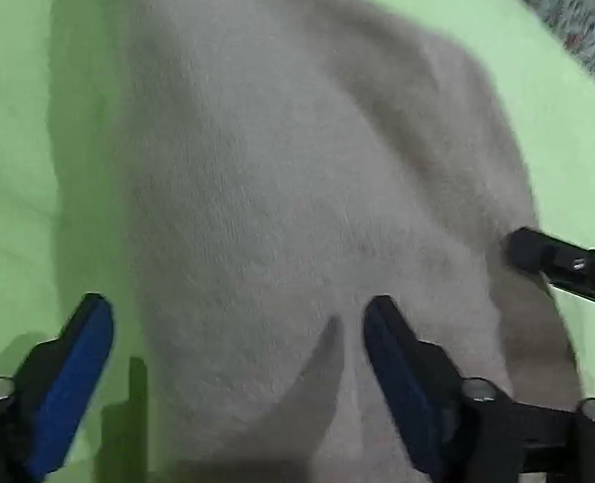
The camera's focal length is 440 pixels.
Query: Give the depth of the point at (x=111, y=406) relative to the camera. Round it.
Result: Approximately 0.13m.
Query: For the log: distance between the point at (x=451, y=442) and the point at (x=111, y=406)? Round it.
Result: Approximately 0.11m.
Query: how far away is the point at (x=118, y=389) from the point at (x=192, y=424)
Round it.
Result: Approximately 0.04m.
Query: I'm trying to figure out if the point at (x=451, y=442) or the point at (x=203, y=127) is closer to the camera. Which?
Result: The point at (x=451, y=442).
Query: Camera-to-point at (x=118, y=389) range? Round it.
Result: Approximately 0.13m.
